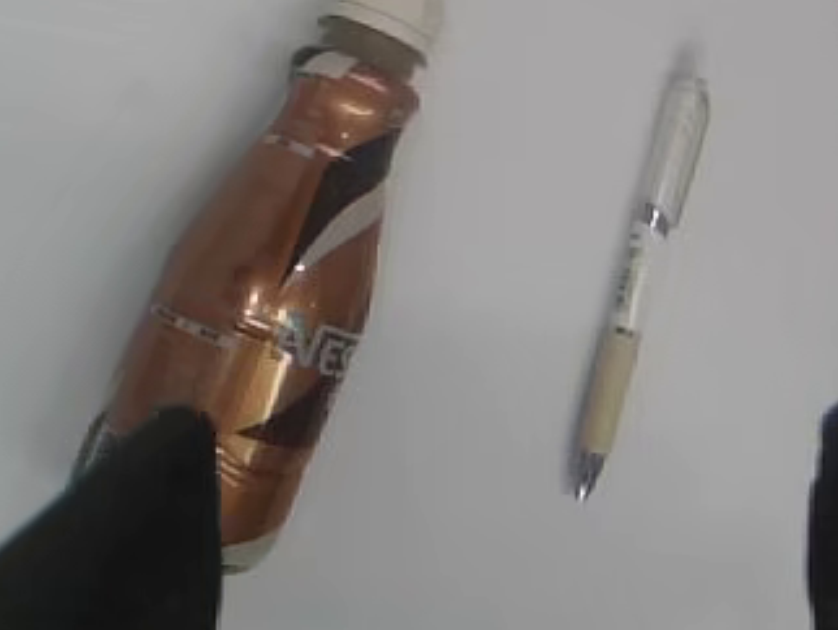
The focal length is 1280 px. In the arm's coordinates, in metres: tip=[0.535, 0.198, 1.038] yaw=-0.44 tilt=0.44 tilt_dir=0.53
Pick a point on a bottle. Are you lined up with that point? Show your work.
Bottle: pixel (269, 298)
Spot straight below the gripper: (287, 277)
Offset right in the picture: about -0.005 m
Offset up in the picture: about -0.006 m
Picture right, in the arm's axes = (cos(yaw), sin(yaw)) = (cos(-0.44), sin(-0.44)) = (0.905, -0.426)
Picture up, in the arm's axes = (-sin(yaw), cos(yaw)) = (0.426, 0.905)
Move = offset right * picture right + offset up * picture up = -0.005 * (0.905, -0.426) + (-0.006) * (0.426, 0.905) = (-0.007, -0.003) m
Goal = tip + move = (0.535, 0.198) + (-0.007, -0.003) = (0.528, 0.195) m
Distance to move = sqrt((-0.007)^2 + (-0.003)^2) = 0.008 m
Lined up (within 0.02 m)? 0.008 < 0.02, so yes
